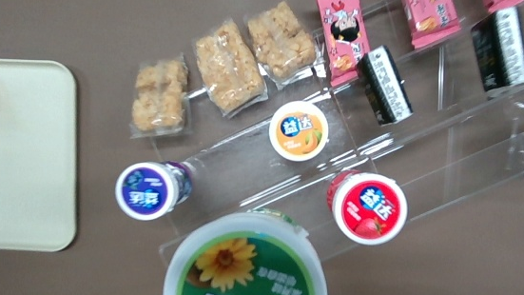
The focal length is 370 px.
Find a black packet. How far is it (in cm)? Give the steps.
Pixel: (385, 93)
Edge pixels: (368, 53), (399, 121)
Apparent size = √((399 - 368)² + (121 - 53)²) = 75 px
True size ≈ 7.2 cm
Depth = focal length · true size / apparent size = 370 · 7.2 / 75 = 35.5 cm
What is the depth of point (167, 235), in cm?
52.1
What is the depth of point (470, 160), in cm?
49.9
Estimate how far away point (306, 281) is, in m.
0.11
